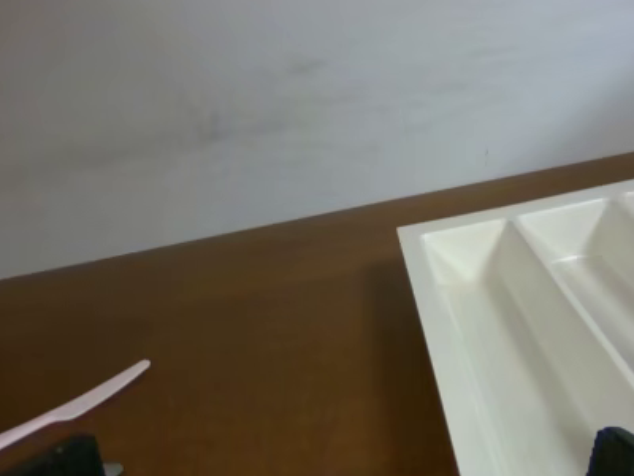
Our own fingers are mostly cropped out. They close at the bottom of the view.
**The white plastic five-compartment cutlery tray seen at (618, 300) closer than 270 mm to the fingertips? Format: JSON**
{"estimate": false}

